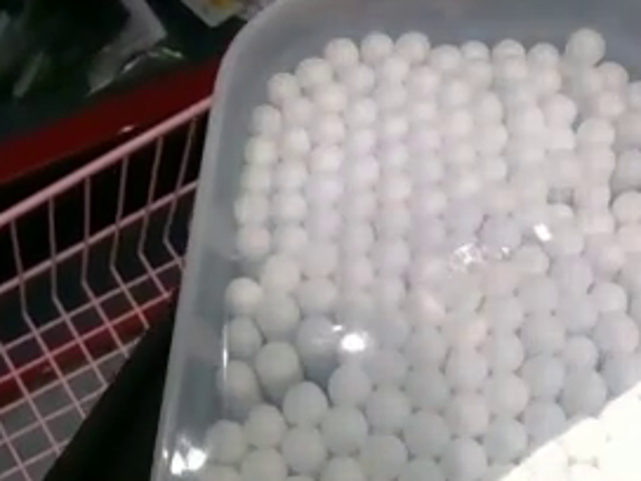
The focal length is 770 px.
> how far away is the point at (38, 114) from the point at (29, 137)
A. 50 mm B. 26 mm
B. 26 mm
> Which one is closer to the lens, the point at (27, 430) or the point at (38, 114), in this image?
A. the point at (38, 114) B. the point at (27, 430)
A. the point at (38, 114)
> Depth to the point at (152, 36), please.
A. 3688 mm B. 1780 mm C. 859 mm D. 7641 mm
C. 859 mm
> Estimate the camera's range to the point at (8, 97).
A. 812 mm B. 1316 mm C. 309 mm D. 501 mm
A. 812 mm
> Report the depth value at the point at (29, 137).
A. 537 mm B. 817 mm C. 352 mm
B. 817 mm
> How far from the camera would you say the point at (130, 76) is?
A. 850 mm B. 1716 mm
A. 850 mm
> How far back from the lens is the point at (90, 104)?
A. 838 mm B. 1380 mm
A. 838 mm
